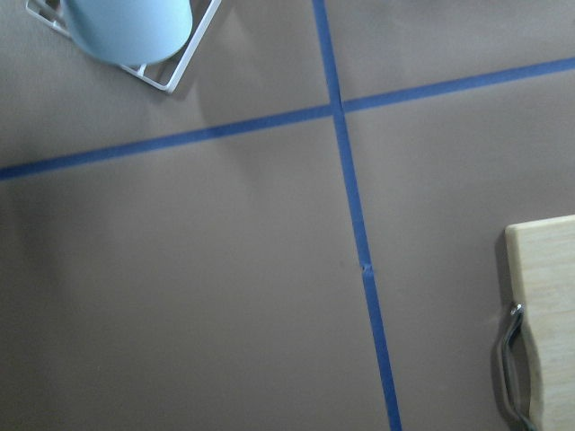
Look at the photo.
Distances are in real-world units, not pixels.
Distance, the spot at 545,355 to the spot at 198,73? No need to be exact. 356 millimetres.
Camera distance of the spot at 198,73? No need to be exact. 339 millimetres.
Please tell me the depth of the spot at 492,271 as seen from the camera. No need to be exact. 341 millimetres.
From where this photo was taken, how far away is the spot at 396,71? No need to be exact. 338 millimetres.
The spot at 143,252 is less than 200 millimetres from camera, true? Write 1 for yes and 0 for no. 0
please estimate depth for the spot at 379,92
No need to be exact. 338 millimetres.
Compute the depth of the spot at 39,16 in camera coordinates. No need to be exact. 332 millimetres.
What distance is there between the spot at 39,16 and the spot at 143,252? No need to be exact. 206 millimetres.
